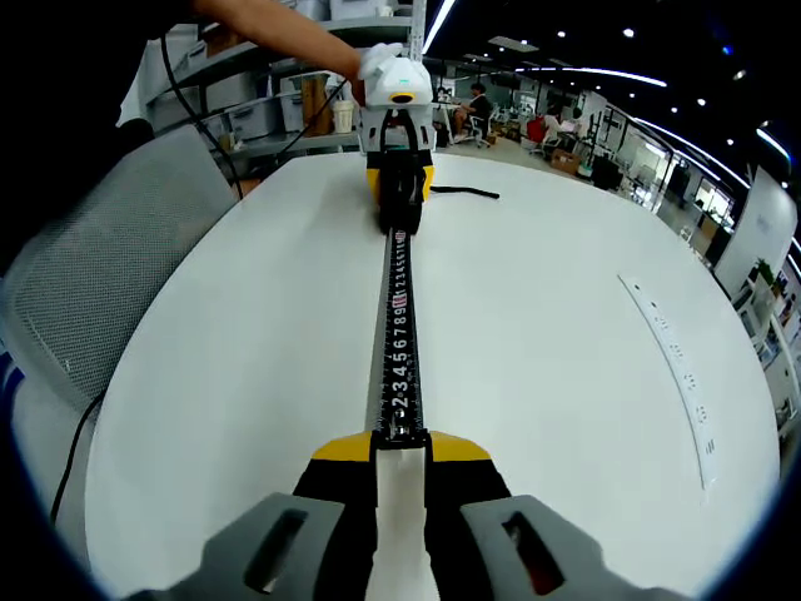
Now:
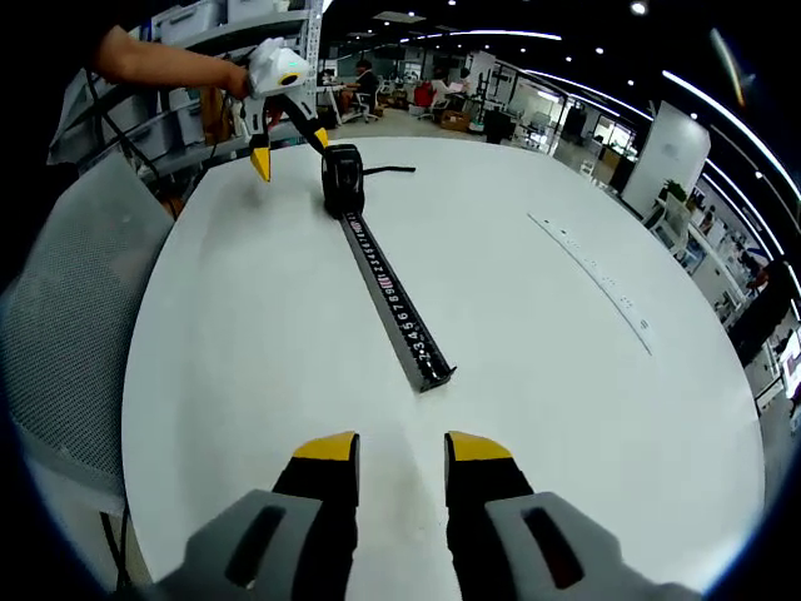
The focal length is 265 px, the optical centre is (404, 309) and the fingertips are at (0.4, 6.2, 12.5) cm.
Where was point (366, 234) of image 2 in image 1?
[405, 245]
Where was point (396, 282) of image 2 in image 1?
[410, 301]
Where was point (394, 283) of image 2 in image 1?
[409, 302]
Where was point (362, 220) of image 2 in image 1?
[410, 233]
